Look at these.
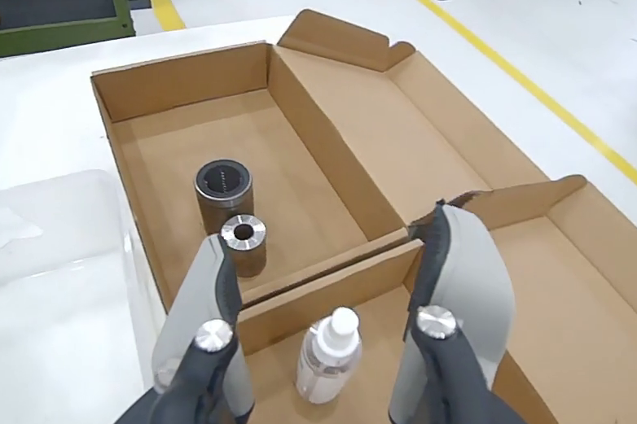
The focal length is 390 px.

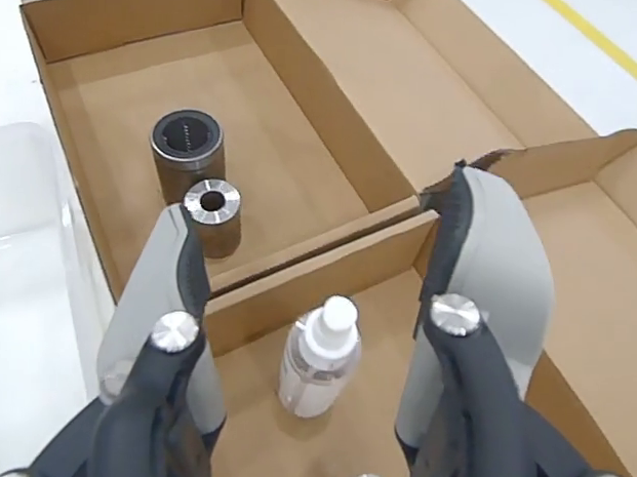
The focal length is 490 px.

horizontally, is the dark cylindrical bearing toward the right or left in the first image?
Left.
